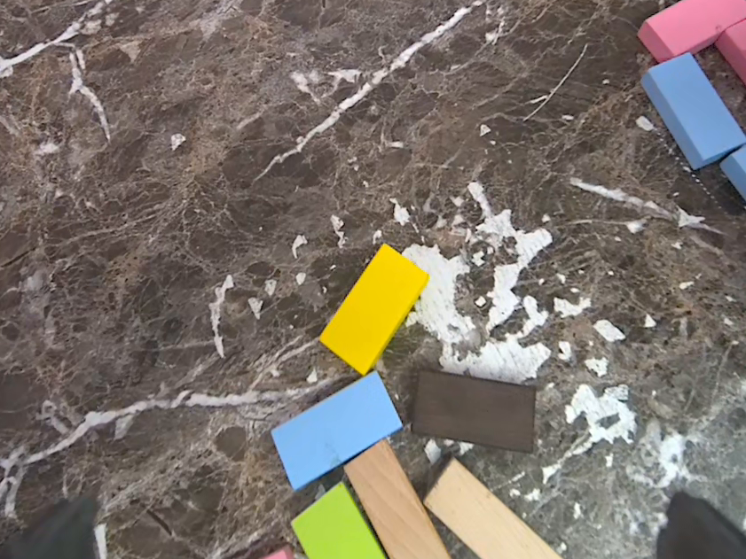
**Question:** Length of the straight line joining the light blue block near <350, 421> and the yellow block near <386, 291>? Measure in cm. Return JSON.
**Answer:** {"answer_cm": 6.3}

**Question:** How long is the light blue block near <350, 421> in actual size? Measure in cm. Return JSON.
**Answer:** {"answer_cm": 5.9}

**Question:** depth of the light blue block near <350, 421>
Measure in cm. Return JSON.
**Answer:** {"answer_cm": 29.5}

**Question:** Estimate the camera's range to the yellow block near <386, 291>. Measure in cm. Return JSON.
**Answer:** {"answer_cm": 31.7}

